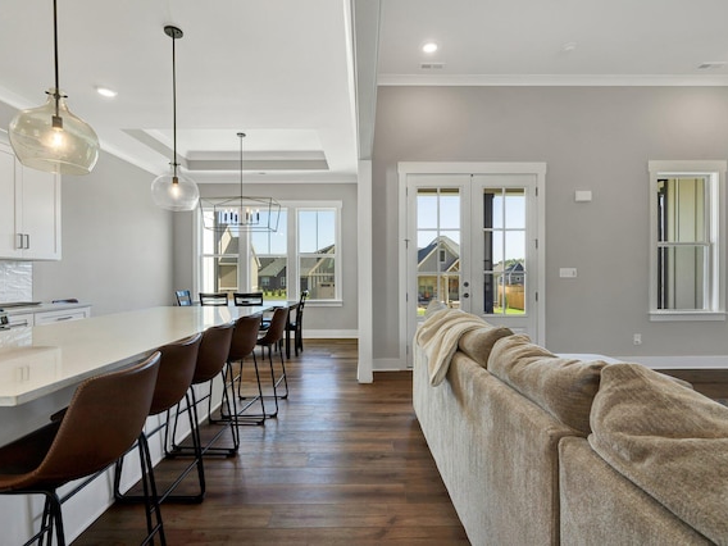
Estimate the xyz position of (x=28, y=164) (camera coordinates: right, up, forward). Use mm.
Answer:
(-1728, 558, 1950)

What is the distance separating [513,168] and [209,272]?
549cm

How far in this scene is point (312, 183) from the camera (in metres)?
6.96

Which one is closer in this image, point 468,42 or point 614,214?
point 468,42

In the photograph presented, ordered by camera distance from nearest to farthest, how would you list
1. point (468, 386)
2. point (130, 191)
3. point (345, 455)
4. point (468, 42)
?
1. point (468, 386)
2. point (345, 455)
3. point (468, 42)
4. point (130, 191)

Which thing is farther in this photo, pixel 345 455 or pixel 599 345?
pixel 599 345

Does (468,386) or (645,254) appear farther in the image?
(645,254)

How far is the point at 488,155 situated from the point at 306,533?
4.09 meters

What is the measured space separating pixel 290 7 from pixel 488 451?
267 centimetres

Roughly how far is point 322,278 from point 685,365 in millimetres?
5376

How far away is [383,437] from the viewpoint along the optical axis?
2.64m

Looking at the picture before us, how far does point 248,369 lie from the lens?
4.49 metres

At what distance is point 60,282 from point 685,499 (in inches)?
218

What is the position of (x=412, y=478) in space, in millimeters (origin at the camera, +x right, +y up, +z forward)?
(270, -1156, 2116)

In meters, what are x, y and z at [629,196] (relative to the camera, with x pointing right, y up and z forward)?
(3.13, 0.90, 4.42)

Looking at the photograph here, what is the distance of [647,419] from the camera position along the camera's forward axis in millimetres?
764

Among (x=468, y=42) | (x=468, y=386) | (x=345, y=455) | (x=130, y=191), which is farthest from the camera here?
(x=130, y=191)

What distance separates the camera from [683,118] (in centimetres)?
444

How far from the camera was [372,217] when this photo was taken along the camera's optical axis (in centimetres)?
433

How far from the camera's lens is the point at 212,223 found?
7.13m

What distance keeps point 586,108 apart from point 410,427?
164 inches

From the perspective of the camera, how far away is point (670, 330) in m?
4.44

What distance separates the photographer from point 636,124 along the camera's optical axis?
443cm
